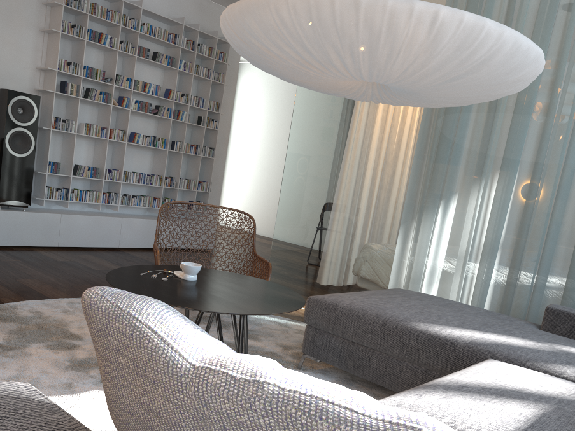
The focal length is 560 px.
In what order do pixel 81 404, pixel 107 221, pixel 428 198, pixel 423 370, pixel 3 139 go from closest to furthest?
pixel 81 404, pixel 423 370, pixel 428 198, pixel 3 139, pixel 107 221

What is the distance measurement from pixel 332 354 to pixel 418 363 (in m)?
0.47

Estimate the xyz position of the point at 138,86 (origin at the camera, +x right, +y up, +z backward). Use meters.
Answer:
(-1.49, 1.28, -5.77)

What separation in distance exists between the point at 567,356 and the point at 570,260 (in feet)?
3.31

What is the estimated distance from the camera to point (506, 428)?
1.42 meters

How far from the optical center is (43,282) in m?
3.89

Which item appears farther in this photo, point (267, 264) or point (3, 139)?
point (3, 139)

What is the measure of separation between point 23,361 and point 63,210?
3314mm

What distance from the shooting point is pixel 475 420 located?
146 centimetres

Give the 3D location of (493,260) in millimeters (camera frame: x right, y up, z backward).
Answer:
(1264, -274, -3435)

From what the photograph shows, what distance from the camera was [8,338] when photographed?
2.69 meters

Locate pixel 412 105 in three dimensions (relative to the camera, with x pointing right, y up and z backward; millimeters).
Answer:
(641, 559, -2932)

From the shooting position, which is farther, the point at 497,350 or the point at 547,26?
the point at 547,26

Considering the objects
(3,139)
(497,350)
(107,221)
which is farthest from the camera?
(107,221)

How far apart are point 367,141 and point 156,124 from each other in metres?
2.98

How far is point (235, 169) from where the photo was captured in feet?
31.8

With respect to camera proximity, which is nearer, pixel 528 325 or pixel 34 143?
pixel 528 325

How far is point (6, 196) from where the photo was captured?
4.84m

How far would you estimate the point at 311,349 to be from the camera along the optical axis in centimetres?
286

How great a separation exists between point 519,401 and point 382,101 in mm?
1763

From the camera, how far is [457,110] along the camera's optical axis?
366 centimetres

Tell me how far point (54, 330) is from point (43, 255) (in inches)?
83.2

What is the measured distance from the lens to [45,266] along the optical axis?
174 inches
